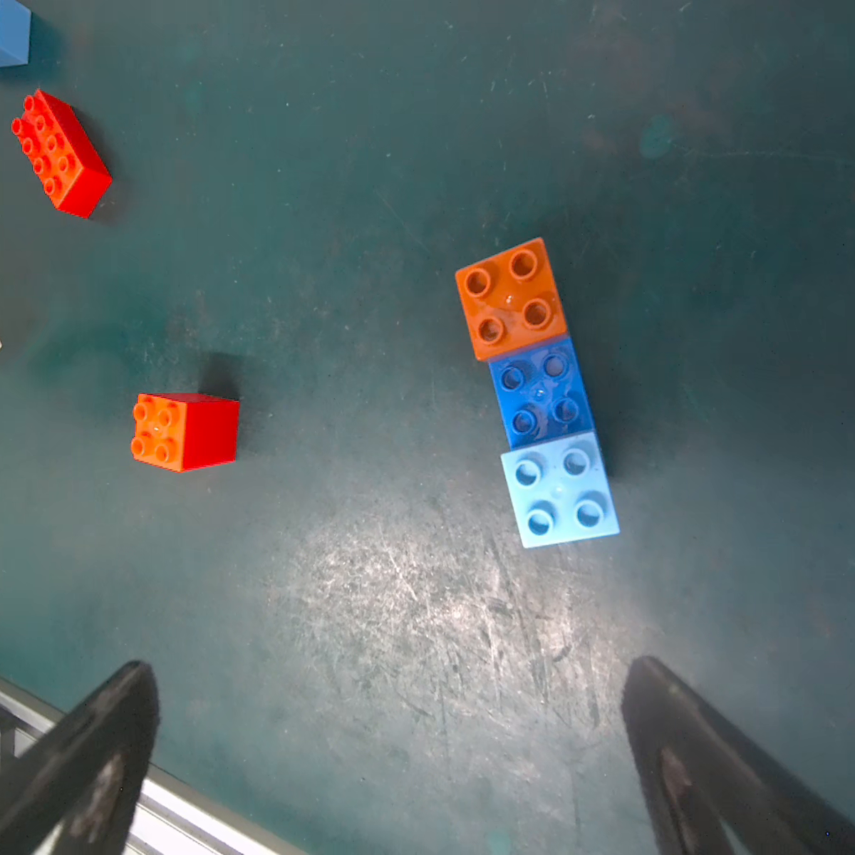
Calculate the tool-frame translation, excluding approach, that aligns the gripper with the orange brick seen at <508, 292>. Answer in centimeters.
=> right by 4.6 cm / up by 5.1 cm
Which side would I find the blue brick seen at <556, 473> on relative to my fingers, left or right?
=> right
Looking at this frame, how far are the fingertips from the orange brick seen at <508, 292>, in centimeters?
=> approximately 12.7 cm
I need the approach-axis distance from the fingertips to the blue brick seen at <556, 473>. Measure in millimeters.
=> approximately 77 mm
